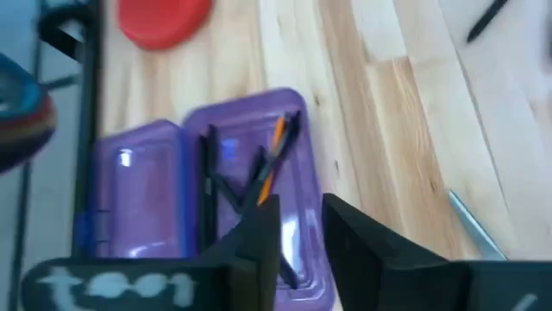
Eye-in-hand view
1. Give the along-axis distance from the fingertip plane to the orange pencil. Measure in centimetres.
20.1
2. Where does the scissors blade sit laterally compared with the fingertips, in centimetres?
right: 16.9
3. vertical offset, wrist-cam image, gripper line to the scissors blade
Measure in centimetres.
down: 9.7
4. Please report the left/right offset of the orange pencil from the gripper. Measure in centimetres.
left: 0.8
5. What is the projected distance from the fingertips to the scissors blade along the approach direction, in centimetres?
10.1
